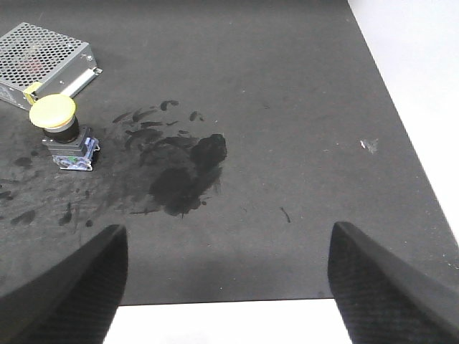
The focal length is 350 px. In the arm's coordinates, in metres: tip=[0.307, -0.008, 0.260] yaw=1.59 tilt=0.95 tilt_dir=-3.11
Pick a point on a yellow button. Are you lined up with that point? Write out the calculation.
Yellow button: pixel (53, 110)
Spot straight below the gripper: (228, 327)
Gap right in the image ≈ -0.155 m
Gap up in the image ≈ 0.168 m
Image right, in the arm's axes = (cos(yaw), sin(yaw)) = (cos(1.59), sin(1.59)) = (-0.019, 1.000)
Image up, in the arm's axes = (-sin(yaw), cos(yaw)) = (-1.000, -0.019)
Move = gap right * image right + gap up * image up = -0.155 * (-0.019, 1.000) + 0.168 * (-1.000, -0.019) = (-0.165, -0.158) m
Goal = tip + move = (0.307, -0.008) + (-0.165, -0.158) = (0.142, -0.166) m
Distance to move = sqrt((-0.165)^2 + (-0.158)^2) = 0.228 m
Lined up (within 0.02 m)? 0.228 >= 0.02, so no
